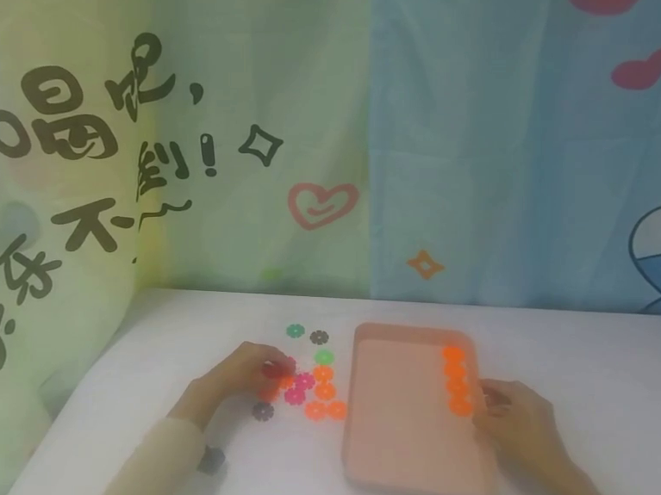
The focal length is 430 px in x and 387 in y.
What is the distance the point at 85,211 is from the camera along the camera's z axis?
580 mm

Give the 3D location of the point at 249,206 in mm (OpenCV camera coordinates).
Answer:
(-141, -80, 730)

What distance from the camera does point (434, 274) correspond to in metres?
0.760

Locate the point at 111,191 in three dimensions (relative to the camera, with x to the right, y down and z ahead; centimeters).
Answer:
(-31.2, -9.0, 57.9)

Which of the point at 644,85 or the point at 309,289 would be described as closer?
the point at 644,85

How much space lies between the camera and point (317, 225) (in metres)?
0.735

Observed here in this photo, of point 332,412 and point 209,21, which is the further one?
point 332,412

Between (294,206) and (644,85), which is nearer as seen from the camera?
(644,85)

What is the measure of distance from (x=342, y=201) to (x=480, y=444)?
1.428ft

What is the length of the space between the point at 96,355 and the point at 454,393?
1.891 ft

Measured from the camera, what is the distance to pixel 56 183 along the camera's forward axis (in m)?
0.538

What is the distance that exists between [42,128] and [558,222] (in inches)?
28.72

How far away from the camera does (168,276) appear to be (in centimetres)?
81.8

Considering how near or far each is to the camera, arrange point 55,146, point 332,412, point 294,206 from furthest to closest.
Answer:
point 294,206
point 332,412
point 55,146

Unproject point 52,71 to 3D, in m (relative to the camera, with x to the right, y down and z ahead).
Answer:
(-0.326, -0.231, 0.467)

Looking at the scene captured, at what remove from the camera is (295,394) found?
64.7 cm

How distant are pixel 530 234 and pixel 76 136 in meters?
0.665

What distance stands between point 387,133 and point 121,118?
35.5 cm

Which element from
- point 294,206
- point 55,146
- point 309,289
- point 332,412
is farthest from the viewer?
point 309,289

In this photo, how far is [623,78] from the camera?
0.538m

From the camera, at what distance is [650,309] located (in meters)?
0.788

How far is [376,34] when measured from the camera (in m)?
0.516

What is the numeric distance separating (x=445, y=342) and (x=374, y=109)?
1.379ft
